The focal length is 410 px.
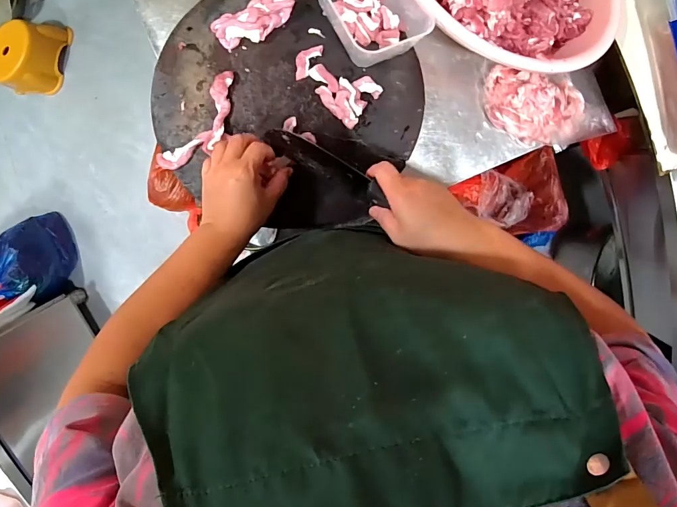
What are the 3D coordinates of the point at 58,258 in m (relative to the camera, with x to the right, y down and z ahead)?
(-0.958, 0.009, 1.181)

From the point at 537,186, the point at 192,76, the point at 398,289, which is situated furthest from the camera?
the point at 537,186

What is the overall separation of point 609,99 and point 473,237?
3.210 ft

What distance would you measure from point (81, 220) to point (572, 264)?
1682mm

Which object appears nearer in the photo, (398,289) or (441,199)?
(398,289)

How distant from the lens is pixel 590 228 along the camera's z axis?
47.95 inches

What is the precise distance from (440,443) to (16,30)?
63.97 inches

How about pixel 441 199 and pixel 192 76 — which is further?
pixel 192 76

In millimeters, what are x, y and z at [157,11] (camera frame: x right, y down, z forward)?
(-251, -355, 478)

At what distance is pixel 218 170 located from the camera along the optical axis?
42.3 cm

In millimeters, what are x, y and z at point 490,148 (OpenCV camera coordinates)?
(216, -147, 540)

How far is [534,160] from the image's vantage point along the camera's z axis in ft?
2.911

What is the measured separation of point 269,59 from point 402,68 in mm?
167

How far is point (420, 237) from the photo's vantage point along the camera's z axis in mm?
375

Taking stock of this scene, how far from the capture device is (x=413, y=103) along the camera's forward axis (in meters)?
0.490

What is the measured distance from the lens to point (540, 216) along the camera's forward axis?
90.6cm

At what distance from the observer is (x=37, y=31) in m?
0.978

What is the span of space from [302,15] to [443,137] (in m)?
0.249

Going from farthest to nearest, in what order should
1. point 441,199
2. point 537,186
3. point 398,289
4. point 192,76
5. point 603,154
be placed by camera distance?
point 537,186 > point 603,154 > point 192,76 > point 441,199 > point 398,289

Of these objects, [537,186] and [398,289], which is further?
[537,186]

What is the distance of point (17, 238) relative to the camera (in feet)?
3.394

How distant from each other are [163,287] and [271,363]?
20.4 cm

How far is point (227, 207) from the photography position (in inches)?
16.08
